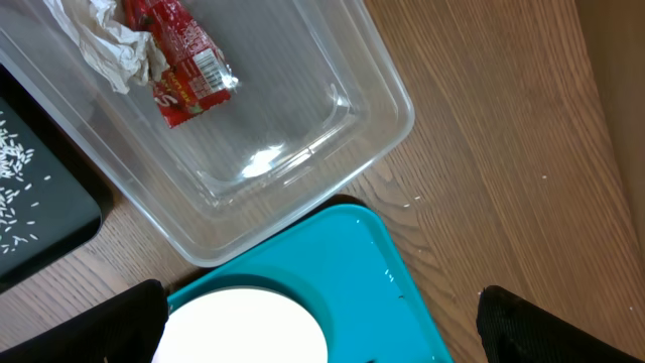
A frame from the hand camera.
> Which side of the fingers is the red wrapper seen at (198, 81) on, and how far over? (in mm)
left by 103
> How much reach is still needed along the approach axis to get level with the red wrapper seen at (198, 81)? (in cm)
20.4
